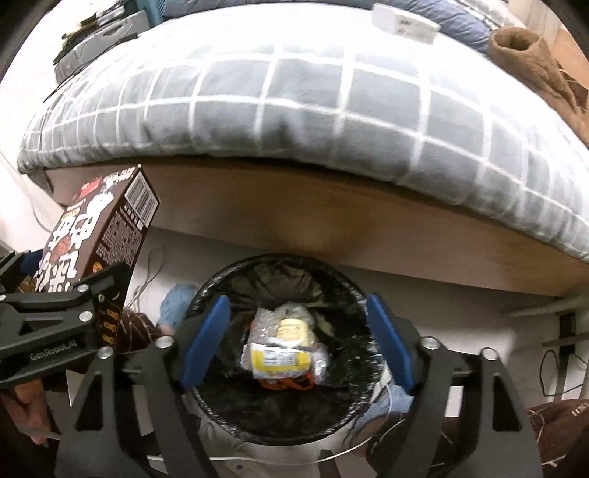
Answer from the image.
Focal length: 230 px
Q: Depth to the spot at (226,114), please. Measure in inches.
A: 4.7
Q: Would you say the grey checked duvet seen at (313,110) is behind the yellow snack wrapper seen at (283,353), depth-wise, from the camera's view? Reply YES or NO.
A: NO
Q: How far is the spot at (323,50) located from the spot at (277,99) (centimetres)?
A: 4.8
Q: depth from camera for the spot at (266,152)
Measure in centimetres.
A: 13.9
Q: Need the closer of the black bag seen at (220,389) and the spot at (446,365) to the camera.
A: spot at (446,365)
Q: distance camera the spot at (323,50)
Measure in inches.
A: 4.2
